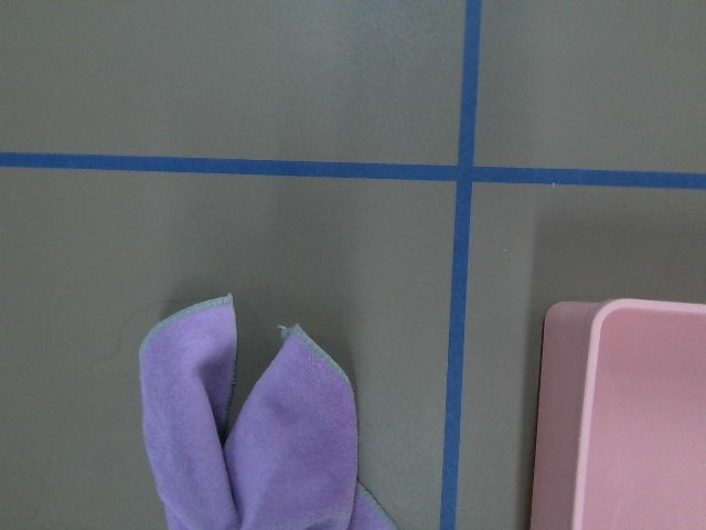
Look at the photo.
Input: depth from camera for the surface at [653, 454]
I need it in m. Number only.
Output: 0.322
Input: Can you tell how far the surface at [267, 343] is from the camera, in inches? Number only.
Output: 13.5
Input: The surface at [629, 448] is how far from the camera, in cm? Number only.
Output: 32.4
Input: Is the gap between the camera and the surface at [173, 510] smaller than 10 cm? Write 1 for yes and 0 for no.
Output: 0
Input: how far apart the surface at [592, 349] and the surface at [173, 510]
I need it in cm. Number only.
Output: 24.2
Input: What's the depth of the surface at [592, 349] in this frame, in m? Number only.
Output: 0.229
